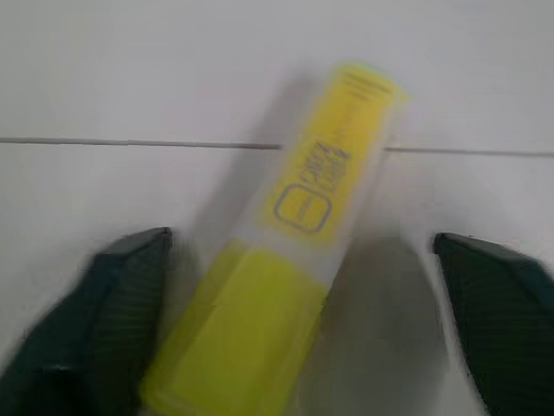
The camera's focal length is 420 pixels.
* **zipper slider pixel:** no zipper slider in view
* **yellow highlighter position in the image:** (284, 325)
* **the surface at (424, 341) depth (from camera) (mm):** 99
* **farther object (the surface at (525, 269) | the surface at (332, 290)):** surface at (332, 290)
